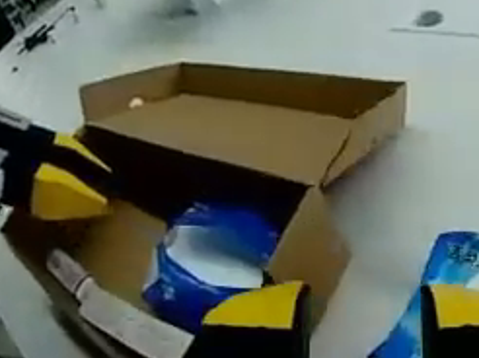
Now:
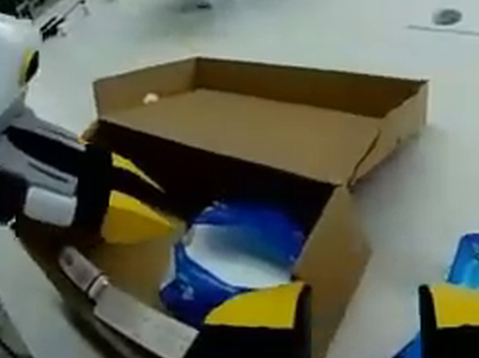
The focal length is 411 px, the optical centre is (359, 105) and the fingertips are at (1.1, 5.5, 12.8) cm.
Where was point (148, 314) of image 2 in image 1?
[133, 314]
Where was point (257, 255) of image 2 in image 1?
[233, 254]
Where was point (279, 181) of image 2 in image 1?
[256, 183]
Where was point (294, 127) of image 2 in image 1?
[271, 129]
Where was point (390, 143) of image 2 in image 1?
[365, 144]
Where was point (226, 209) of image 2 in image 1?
[207, 210]
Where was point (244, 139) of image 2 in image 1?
[223, 141]
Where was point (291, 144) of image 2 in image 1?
[267, 146]
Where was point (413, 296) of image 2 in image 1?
[397, 296]
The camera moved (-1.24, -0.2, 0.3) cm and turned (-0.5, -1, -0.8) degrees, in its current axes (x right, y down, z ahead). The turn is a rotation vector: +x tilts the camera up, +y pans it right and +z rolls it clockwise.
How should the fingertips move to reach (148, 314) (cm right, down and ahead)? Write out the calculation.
Match in image 1: (133, 314)
Lens distortion: too large to triangulate
Estimated depth ≈ 21.7 cm
Right of the camera ≈ -13.7 cm
Down from the camera ≈ 13.6 cm
Offset = (right, down, depth) - fingertips = (-13.7, 13.6, 21.7) - (1.1, 5.5, 12.8) = (-14.8, 8.1, 8.9) cm
Between the fingers? no
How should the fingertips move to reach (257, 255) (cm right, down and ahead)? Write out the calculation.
Match in image 1: (233, 254)
Lens distortion: too large to triangulate
Estimated depth ≈ 26.1 cm
Right of the camera ≈ -6.9 cm
Down from the camera ≈ 10.2 cm
Offset = (right, down, depth) - fingertips = (-6.9, 10.2, 26.1) - (1.1, 5.5, 12.8) = (-8.0, 4.7, 13.3) cm
Between the fingers? no
